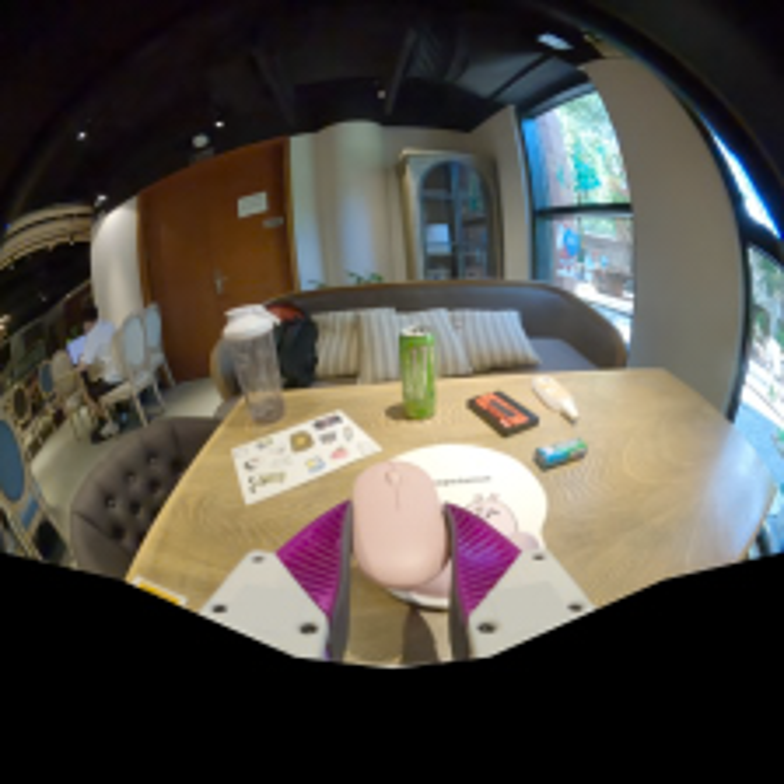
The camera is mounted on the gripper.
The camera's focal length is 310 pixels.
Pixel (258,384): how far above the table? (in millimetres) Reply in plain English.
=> Pixel (258,384) is 81 millimeters above the table.
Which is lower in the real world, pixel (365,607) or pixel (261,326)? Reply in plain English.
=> Of pixel (365,607) and pixel (261,326), pixel (365,607) is lower.
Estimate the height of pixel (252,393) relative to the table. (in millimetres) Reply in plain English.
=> Relative to the table, the height of pixel (252,393) is 66 millimeters.
